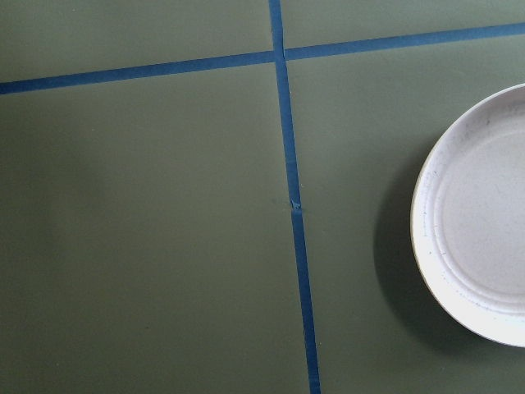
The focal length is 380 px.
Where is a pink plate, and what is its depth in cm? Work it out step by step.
Position in the image: (483, 238)
Edge pixels: (467, 111), (467, 328)
Apparent span = 328 - 111 = 217 px
Real span: about 18.7 cm
Distance from the camera = focal length * real span / apparent span = 380 * 18.7 / 217 = 32.7 cm
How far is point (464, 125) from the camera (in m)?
0.33
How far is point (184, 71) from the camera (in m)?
0.34
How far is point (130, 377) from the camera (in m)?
0.36
